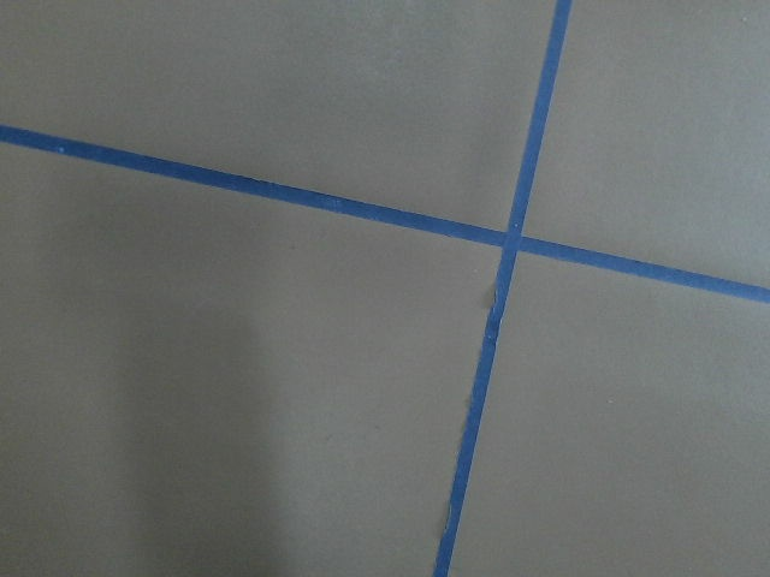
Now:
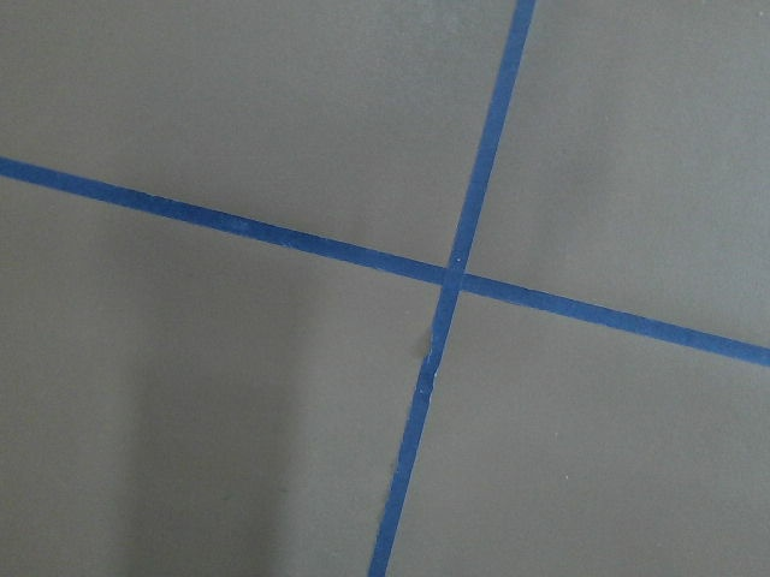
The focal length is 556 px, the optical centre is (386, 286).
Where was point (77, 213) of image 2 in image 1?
[193, 197]
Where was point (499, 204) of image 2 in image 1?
[547, 178]
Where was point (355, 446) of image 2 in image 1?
[436, 386]
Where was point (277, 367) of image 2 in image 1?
[369, 322]
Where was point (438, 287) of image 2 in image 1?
[500, 249]
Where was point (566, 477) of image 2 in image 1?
[609, 402]
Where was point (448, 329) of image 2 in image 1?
[509, 284]
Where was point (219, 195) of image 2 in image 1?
[315, 178]
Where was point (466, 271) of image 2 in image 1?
[522, 234]
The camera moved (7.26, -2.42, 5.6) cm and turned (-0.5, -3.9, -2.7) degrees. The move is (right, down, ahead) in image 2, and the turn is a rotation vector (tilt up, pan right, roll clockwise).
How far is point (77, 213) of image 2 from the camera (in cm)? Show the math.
Match in image 1: (193, 197)
Lens distortion: small
Corrected for the turn = (193, 197) rotated by (0.5, 3.9, 2.7) degrees = (239, 186)
Shift in x = 239 - 77 = 162 px
Pixels from centre = 239 - 386 = -147 px
Depth = (focal length × move right - pixels from centre × move ahead) / shift = (556 × 7.26 - (-147) × 5.6) / 162 = (4036.56 - (-823.2)) / 162 = 4859.76 / 162 = 30.0 cm
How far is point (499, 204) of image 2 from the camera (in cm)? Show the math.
Match in image 1: (547, 178)
Lens distortion: small
Corrected for the turn = (547, 178) rotated by (0.5, 3.9, 2.7) degrees = (594, 179)
Shift in x = 594 - 499 = 95 px
Pixels from centre = 594 - 386 = 208 px
Depth = (focal length × move right - pixels from centre × move ahead) / shift = (556 × 7.26 - 208 × 5.6) / 95 = (4036.56 - 1164.8) / 95 = 2871.76 / 95 = 30.2 cm
